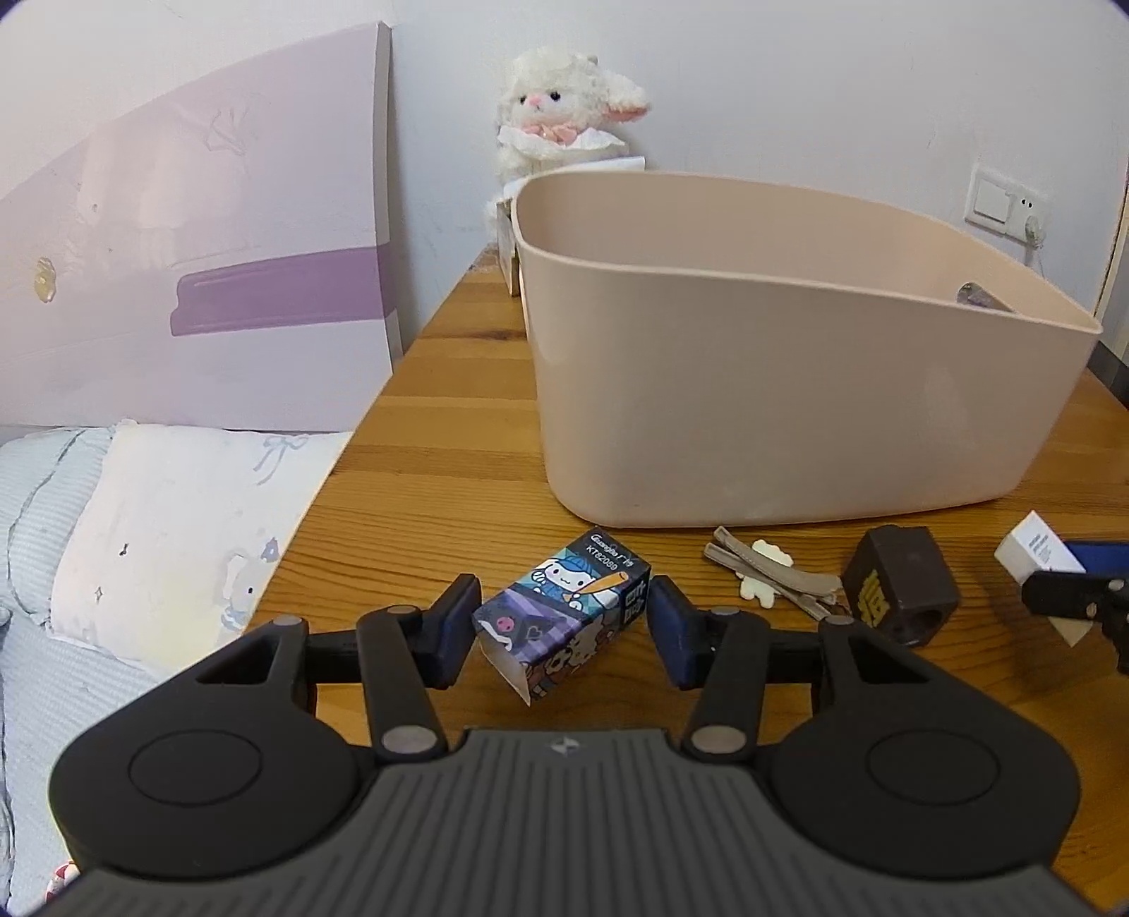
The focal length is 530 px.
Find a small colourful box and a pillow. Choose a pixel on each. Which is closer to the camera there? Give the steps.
Small colourful box: at (547, 622), depth ≈ 13.2 cm
Pillow: at (190, 520), depth ≈ 58.5 cm
Depths: 13.2 < 58.5
Closer: small colourful box
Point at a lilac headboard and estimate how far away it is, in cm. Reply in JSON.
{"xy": [190, 269], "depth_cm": 56.9}
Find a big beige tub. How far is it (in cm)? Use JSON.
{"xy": [746, 351], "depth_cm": 15.0}
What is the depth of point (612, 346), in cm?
15.4
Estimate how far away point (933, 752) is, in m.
0.05
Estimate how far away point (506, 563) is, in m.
0.21
